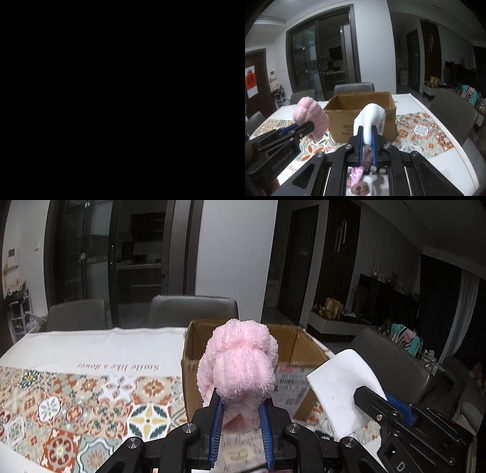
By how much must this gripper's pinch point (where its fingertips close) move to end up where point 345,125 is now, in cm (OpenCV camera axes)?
(-7.0, 3.1, 15.7)

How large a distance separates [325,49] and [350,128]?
3839 mm

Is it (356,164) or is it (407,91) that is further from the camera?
(407,91)

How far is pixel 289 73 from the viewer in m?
1.390

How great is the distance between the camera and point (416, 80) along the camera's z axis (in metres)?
2.728

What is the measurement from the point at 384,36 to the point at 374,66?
538mm

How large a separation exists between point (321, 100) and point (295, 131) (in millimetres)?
1915

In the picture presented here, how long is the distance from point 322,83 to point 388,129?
1670mm

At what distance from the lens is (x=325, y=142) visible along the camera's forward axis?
0.339 metres

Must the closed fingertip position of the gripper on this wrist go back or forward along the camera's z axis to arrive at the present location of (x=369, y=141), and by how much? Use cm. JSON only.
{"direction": "back", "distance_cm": 2.9}

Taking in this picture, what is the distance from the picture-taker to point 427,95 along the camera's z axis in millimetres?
2107

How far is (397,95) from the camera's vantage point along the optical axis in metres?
0.735

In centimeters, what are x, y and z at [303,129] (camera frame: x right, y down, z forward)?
(-9.0, 3.7, 10.8)

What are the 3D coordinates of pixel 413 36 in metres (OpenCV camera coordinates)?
(1.507, -2.176, 2.115)

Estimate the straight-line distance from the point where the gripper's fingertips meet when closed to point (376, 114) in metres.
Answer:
0.027

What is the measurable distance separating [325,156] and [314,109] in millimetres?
97

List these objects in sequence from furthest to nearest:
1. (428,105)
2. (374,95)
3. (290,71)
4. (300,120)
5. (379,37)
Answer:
(428,105) > (290,71) > (379,37) > (374,95) > (300,120)

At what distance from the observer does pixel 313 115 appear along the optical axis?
0.440 ft

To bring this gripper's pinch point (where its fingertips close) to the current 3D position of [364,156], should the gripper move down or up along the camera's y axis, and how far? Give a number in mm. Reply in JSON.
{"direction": "down", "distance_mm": 114}

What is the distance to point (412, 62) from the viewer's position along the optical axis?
9.038 feet

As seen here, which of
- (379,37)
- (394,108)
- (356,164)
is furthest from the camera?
(379,37)

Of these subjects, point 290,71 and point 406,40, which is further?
point 406,40

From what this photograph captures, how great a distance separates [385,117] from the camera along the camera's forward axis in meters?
0.259

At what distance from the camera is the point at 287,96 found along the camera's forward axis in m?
1.601

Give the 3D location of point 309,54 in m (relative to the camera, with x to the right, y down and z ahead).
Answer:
(-1.116, -0.959, 1.363)

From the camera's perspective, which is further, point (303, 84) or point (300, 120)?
point (303, 84)

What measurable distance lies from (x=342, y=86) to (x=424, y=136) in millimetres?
709
